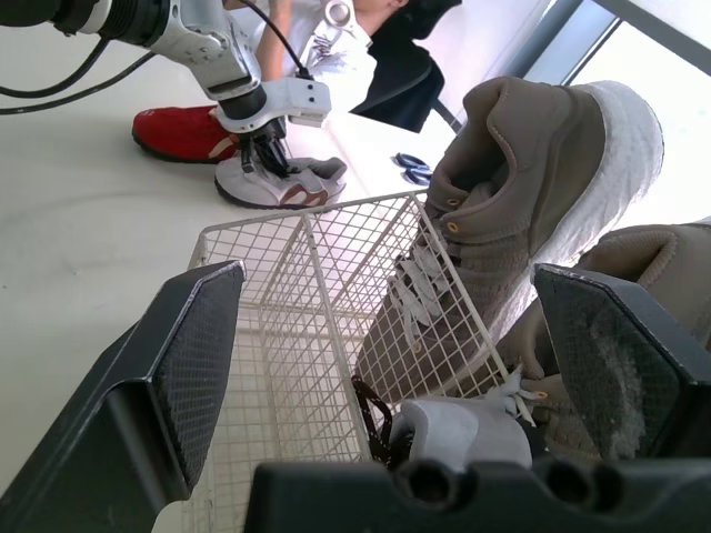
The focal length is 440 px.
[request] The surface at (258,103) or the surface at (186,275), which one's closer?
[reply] Closer: the surface at (186,275)
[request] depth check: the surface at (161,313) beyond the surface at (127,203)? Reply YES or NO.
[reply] NO
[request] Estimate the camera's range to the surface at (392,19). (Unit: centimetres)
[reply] Somewhere near 111.2cm.
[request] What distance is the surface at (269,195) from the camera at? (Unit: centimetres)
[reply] It's 49.3cm away.
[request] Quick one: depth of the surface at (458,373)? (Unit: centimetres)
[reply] The camera is 27.7cm from the surface at (458,373).
